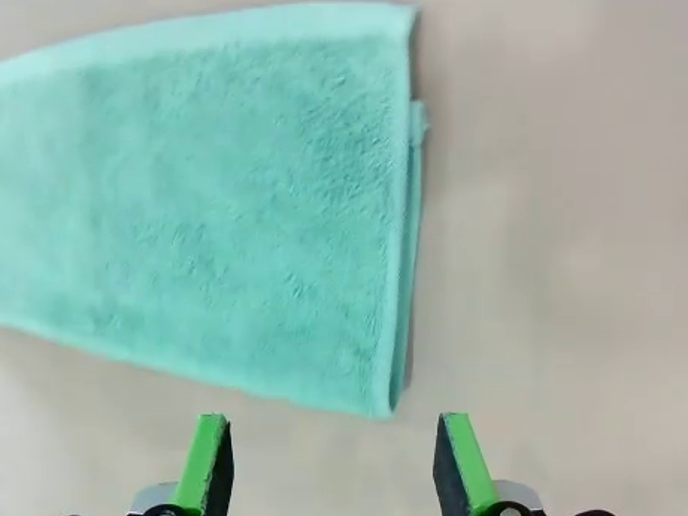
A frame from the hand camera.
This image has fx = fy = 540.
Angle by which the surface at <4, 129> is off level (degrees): 1
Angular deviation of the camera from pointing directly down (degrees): 25
